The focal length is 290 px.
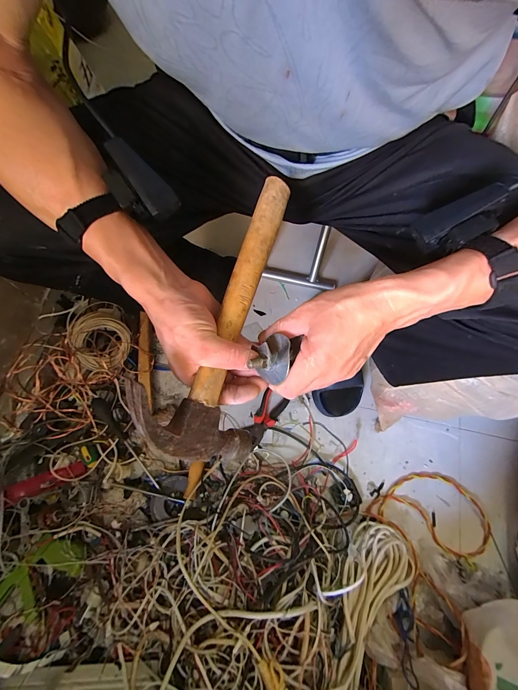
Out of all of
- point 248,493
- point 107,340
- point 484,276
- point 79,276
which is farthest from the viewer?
point 107,340

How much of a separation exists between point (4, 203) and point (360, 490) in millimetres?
700

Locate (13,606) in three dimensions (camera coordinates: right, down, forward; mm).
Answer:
(-449, 478, 534)

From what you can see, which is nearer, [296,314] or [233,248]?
[296,314]

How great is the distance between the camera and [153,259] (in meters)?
0.275

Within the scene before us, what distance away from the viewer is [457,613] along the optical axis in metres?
0.498

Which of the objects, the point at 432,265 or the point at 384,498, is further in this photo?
the point at 384,498

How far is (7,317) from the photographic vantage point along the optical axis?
20.08 inches

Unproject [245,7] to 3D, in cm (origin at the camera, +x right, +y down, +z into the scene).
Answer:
(-0.8, -20.6, 17.8)

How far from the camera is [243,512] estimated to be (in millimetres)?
532

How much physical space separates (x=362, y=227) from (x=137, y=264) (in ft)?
0.970

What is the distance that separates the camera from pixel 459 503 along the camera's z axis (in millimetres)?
607

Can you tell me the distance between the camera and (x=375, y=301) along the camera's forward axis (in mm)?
253

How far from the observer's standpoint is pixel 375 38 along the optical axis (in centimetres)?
18.9

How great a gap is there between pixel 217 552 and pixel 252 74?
0.620 metres

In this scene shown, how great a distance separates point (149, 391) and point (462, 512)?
0.704 m

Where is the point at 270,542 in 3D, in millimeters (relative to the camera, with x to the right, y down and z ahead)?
(20, 337, 499)

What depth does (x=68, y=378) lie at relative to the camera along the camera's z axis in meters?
0.585

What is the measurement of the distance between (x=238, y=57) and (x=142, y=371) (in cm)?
55.7

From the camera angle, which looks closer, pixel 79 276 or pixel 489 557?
pixel 79 276

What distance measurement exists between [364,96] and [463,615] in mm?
737

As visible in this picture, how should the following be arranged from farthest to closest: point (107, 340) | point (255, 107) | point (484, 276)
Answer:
1. point (107, 340)
2. point (255, 107)
3. point (484, 276)

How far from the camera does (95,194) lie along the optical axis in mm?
263
